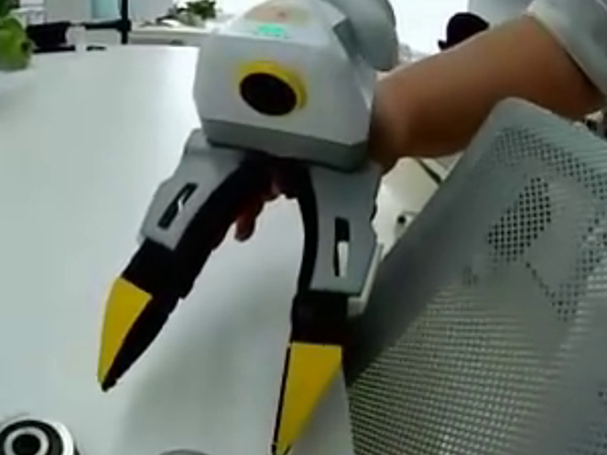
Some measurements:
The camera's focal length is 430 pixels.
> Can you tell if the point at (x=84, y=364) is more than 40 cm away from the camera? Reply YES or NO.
NO
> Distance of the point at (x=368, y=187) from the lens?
approximately 19.6 cm
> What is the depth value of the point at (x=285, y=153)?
approximately 19.7 cm
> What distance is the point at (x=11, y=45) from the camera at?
approximately 55.8 cm
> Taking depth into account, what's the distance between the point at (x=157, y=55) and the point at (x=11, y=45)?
approximately 76.5 cm
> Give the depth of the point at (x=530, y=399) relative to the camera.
approximately 17.6 cm
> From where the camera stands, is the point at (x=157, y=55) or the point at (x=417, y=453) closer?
the point at (x=417, y=453)
